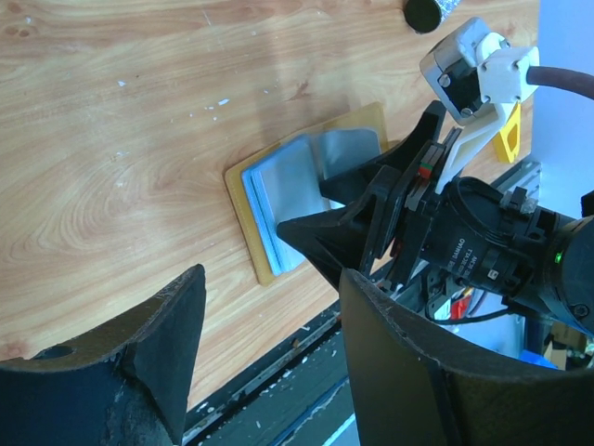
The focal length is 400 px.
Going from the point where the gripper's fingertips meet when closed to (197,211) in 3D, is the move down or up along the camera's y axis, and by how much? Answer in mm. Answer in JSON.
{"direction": "up", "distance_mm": 27}

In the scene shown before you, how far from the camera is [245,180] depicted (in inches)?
11.54

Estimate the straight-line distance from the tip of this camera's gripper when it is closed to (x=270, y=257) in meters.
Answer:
0.173

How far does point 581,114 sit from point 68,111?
2.487ft

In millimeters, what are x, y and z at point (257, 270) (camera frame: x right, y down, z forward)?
(-32, 39, 324)

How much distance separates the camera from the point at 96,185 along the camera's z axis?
0.226 m

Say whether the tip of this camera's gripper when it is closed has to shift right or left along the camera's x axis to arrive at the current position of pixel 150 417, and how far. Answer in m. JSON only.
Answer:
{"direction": "left", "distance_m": 0.020}

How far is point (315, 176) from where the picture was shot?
33.3cm

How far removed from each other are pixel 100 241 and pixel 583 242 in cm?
24.9

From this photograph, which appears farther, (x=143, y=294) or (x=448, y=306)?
(x=448, y=306)

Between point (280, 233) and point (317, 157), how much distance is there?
74mm

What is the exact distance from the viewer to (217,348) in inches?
12.22

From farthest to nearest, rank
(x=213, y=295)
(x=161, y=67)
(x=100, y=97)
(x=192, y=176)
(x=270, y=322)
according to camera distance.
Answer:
(x=270, y=322), (x=213, y=295), (x=192, y=176), (x=161, y=67), (x=100, y=97)

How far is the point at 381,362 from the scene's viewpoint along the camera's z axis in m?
0.092

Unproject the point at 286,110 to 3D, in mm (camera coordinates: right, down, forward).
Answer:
(-9, -88, 314)

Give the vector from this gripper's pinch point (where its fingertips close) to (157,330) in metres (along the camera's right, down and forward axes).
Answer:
(-0.020, 0.004, -0.065)

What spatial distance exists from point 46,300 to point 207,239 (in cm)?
10.7

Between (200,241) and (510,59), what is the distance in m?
0.210

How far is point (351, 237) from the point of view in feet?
0.858

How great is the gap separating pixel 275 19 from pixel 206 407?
0.303 metres

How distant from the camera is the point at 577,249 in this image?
0.600ft

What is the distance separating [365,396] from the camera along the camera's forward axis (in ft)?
0.342

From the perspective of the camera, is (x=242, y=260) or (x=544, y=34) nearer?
(x=242, y=260)

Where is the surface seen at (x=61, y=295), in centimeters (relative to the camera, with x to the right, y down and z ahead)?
(-13.6, 4.2, 22.3)

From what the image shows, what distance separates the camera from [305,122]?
0.331 metres

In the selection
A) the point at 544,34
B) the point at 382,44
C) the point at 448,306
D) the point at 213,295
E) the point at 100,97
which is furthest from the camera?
the point at 544,34

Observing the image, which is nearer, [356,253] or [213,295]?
[356,253]
